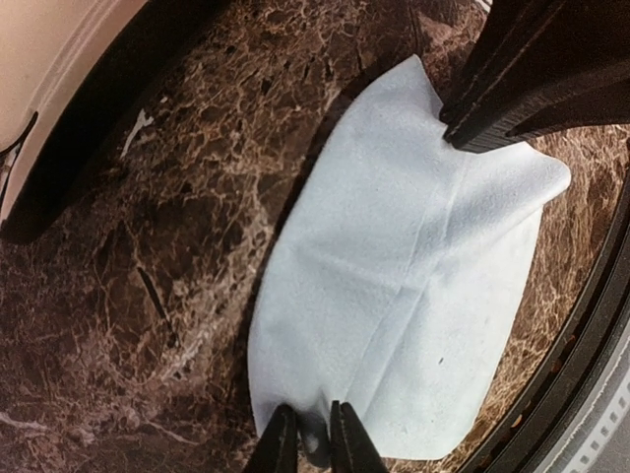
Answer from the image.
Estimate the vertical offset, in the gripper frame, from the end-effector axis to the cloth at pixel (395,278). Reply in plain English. The TCP, moving up or down in the end effector's frame to center on the cloth at pixel (395,278), needs to go 3.6cm up.
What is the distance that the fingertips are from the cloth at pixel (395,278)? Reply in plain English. Distance from the claw tips to the cloth at pixel (395,278) is estimated at 4.9cm.
